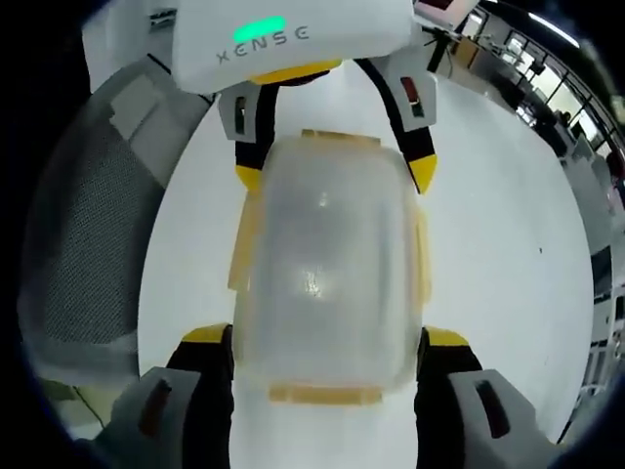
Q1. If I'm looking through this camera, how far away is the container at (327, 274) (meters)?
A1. 0.109 meters

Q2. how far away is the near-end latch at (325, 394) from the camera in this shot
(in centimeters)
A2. 8.8 centimeters

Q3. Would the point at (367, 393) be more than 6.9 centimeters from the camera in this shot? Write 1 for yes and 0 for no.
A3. 1

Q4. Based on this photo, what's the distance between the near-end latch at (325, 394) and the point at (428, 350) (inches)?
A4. 2.3 inches

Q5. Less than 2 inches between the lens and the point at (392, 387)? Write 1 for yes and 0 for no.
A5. 0

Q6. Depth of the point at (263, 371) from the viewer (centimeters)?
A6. 9.3 centimeters

